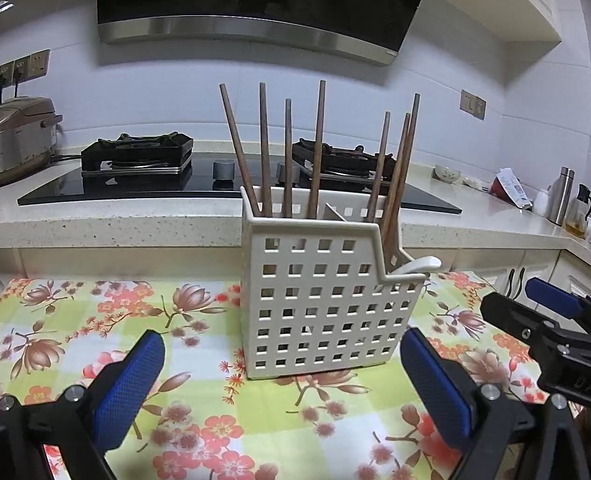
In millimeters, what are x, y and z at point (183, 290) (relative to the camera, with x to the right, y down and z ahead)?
(-140, 62, 336)

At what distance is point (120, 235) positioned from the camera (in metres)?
0.288

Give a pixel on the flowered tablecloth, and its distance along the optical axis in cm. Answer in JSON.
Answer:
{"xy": [199, 392], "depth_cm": 20.3}

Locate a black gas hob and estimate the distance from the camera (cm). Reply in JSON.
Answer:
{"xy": [134, 163], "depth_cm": 46.0}

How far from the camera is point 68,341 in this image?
8.36 inches

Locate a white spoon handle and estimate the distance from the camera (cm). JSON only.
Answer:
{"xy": [416, 265], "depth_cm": 21.6}

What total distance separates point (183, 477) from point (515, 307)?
0.232 meters

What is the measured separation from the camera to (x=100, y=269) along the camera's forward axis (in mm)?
313

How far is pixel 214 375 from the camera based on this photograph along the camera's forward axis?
224 millimetres

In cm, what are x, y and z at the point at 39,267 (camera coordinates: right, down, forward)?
(-36.0, 3.4, 28.2)

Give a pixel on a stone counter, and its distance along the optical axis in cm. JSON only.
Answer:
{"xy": [97, 226], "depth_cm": 27.5}

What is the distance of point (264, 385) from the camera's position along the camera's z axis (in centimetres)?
22.2

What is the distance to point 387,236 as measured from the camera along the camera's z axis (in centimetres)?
26.9

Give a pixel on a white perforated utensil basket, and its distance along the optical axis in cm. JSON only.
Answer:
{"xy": [330, 304], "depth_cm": 20.5}

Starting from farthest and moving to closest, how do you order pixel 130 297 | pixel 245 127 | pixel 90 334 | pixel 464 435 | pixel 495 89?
pixel 495 89 → pixel 245 127 → pixel 130 297 → pixel 90 334 → pixel 464 435

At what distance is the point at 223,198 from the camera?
0.376 m

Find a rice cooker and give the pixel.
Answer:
(5, 145)

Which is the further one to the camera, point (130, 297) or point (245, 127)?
point (245, 127)

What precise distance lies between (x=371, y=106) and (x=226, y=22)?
21.98 inches

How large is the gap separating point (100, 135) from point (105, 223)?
0.674 meters

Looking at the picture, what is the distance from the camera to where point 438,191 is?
0.738 metres

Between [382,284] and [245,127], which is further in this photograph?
[245,127]

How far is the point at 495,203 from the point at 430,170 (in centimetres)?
32.3
